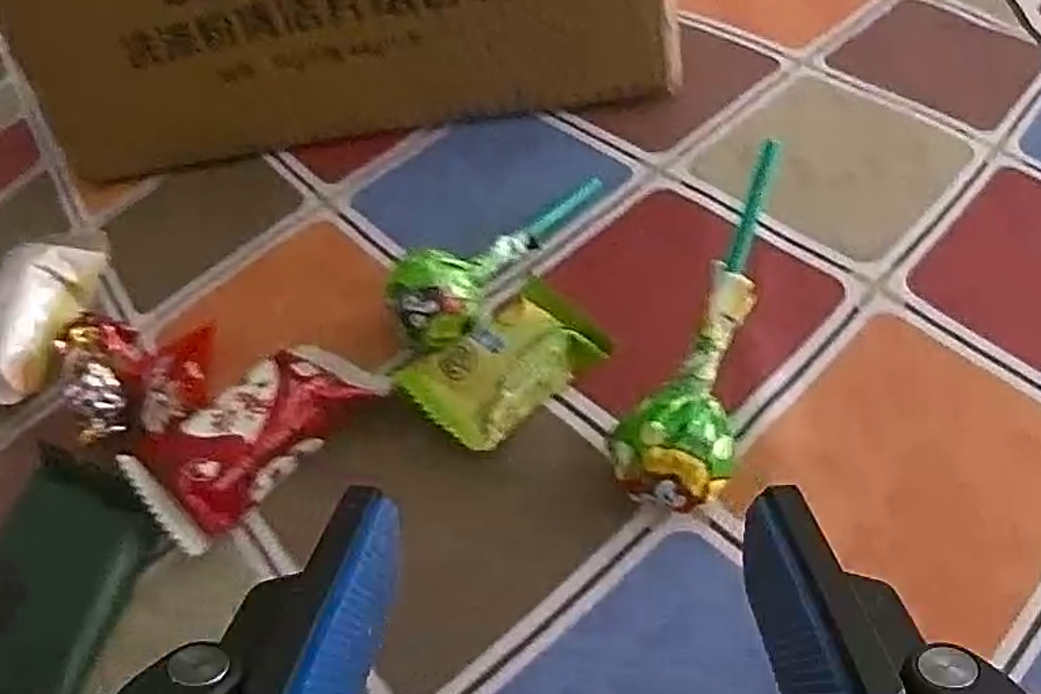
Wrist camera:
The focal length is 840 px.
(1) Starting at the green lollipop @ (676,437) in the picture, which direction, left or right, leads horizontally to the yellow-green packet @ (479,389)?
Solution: Left
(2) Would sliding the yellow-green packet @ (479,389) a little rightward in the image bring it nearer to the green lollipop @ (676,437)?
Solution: Yes
